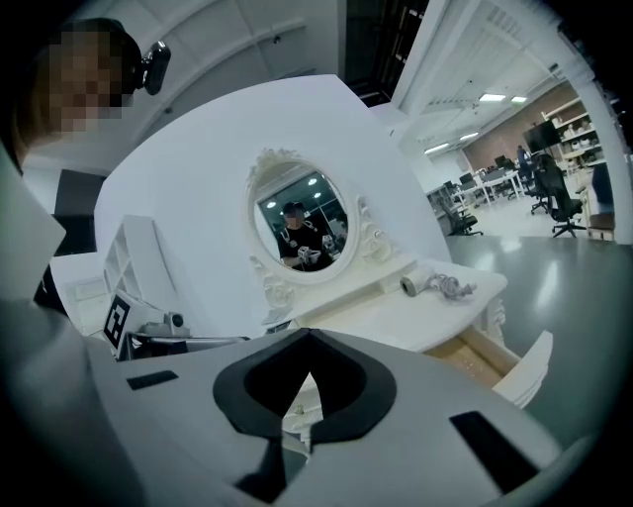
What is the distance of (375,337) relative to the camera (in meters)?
0.380

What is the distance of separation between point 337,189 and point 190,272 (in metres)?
1.002

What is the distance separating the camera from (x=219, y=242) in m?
0.742

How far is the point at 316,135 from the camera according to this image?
654 mm

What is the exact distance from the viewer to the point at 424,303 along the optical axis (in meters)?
0.390

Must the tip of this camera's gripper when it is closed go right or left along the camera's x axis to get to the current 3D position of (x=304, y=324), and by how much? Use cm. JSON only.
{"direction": "left", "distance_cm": 4.4}

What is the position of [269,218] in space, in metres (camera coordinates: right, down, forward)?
(-0.234, -0.182, 0.728)

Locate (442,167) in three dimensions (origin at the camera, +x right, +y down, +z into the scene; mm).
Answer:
(3738, -2535, 3216)

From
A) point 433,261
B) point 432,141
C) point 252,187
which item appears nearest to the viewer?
point 433,261

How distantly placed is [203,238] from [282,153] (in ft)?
2.113

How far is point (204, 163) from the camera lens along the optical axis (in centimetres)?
71.4

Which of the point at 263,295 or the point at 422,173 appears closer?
the point at 263,295

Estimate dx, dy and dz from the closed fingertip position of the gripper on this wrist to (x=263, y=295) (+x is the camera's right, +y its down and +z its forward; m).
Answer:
(-0.264, 0.164, 0.634)

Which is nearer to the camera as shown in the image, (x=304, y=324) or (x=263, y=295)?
(x=304, y=324)

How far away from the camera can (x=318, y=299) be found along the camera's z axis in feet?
2.153

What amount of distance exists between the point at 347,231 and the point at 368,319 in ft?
1.312

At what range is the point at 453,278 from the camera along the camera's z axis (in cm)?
33.4

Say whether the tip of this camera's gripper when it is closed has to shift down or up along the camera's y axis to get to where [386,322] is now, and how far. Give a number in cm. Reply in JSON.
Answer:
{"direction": "down", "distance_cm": 16.0}

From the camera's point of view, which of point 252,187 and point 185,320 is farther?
point 185,320

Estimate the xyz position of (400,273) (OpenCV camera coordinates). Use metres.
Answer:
(0.336, 0.079, 0.543)

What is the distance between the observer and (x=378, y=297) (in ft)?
1.904

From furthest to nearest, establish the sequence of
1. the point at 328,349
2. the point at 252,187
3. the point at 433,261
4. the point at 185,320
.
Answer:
the point at 185,320
the point at 252,187
the point at 433,261
the point at 328,349

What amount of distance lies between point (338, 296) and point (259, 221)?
532mm

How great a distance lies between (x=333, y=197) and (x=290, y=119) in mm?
528

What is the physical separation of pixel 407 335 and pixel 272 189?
81.1 cm

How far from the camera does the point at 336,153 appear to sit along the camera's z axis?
2.154 feet

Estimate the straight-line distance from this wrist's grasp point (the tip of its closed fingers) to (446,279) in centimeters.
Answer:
45.2
